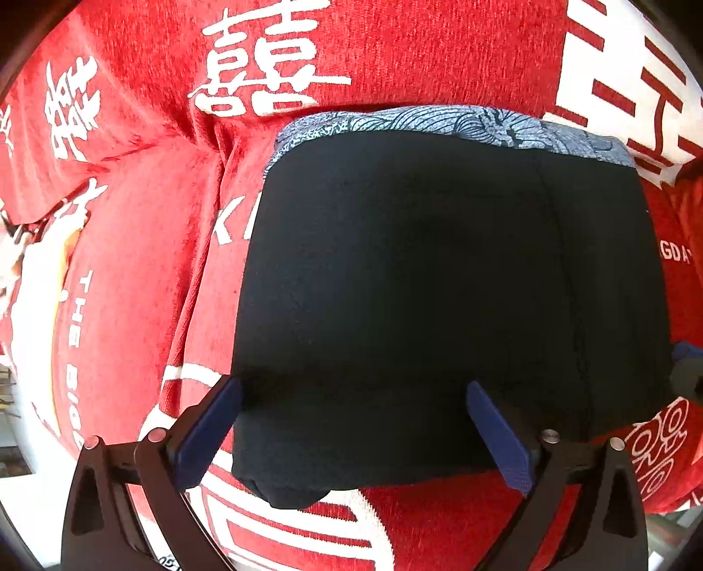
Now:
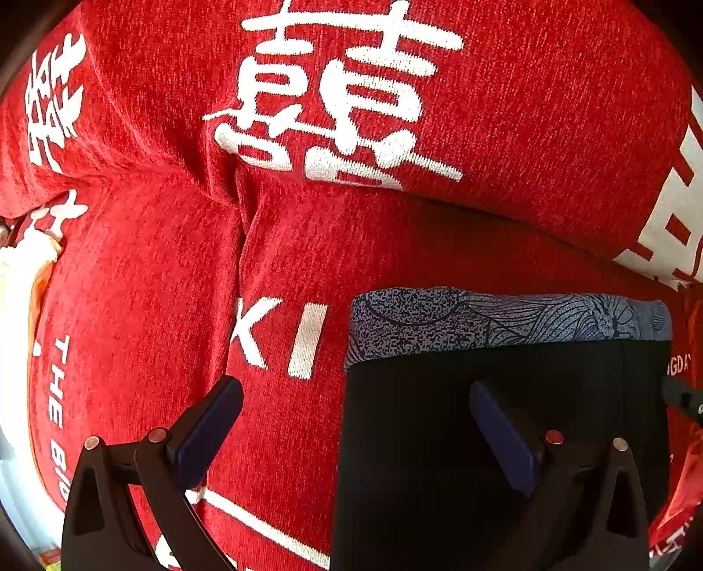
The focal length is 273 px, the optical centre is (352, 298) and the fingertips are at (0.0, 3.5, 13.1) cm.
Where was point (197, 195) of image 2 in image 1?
[191, 152]
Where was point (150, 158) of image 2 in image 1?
[154, 127]
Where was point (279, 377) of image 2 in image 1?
[237, 242]
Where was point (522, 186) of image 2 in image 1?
[400, 73]
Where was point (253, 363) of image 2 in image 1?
[223, 242]
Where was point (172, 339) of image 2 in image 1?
[169, 245]
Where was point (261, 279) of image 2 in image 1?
[233, 190]
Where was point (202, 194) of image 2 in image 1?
[193, 149]
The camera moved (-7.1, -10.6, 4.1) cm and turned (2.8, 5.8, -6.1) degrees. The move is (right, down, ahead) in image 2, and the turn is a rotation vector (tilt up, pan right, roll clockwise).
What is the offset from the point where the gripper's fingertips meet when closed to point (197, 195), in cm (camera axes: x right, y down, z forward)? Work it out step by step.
Same point in image 1: (191, 152)
Lens distortion: too large to triangulate
Depth ≈ 23.9 cm
Right of the camera ≈ -16.3 cm
Down from the camera ≈ -10.9 cm
Offset = (right, down, depth) - fingertips = (-16.3, -10.9, 23.9) - (0.0, 3.5, 13.1) = (-16.3, -14.4, 10.8) cm
Between the fingers? no
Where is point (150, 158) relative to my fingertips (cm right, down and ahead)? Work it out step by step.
Same point in image 1: (154, 127)
Lens distortion: too large to triangulate
Depth ≈ 17.2 cm
Right of the camera ≈ -18.3 cm
Down from the camera ≈ -12.7 cm
Offset = (right, down, depth) - fingertips = (-18.3, -12.7, 17.2) - (0.0, 3.5, 13.1) = (-18.3, -16.2, 4.1) cm
Between the fingers? no
